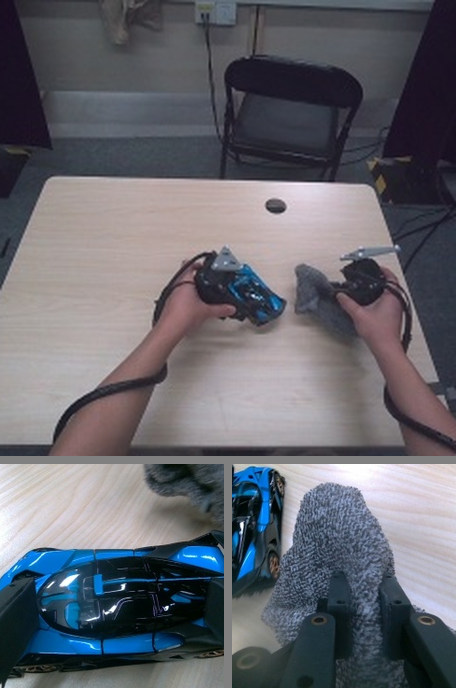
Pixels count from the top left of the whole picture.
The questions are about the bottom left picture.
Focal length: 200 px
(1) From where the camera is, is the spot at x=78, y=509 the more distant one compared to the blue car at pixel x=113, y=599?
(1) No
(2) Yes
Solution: 2
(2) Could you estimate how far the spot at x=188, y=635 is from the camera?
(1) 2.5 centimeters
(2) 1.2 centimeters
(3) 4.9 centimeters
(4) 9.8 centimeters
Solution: 4
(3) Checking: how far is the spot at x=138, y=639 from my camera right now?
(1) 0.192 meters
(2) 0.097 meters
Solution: 2
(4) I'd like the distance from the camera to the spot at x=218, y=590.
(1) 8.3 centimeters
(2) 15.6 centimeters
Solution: 1
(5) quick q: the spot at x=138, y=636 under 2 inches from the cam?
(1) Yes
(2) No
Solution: 2
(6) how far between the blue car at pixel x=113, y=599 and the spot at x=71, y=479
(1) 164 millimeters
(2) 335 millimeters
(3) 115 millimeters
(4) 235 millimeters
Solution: 1
